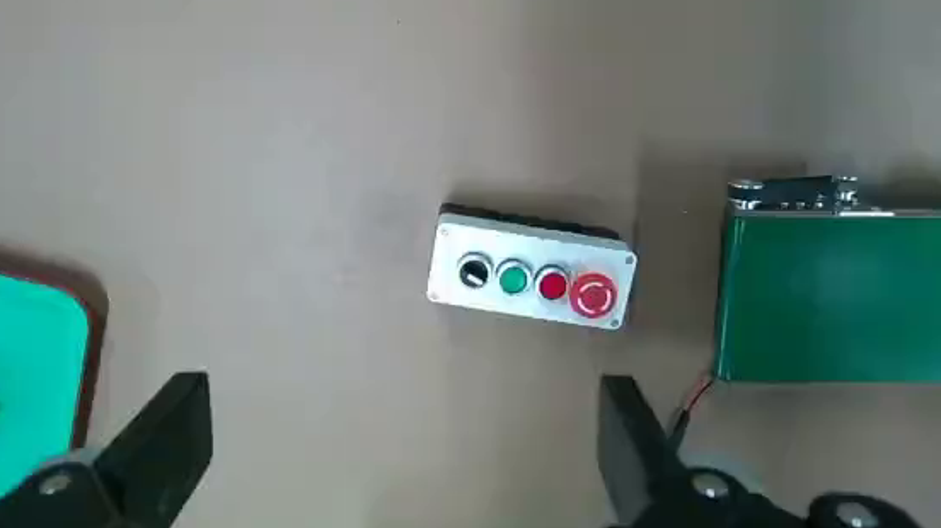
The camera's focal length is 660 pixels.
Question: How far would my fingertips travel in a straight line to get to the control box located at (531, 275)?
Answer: About 40.6 centimeters

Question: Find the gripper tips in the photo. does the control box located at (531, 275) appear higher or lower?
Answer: Higher

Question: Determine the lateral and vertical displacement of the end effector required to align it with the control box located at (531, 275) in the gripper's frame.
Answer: Right: 7.4 centimeters; down: 8.6 centimeters

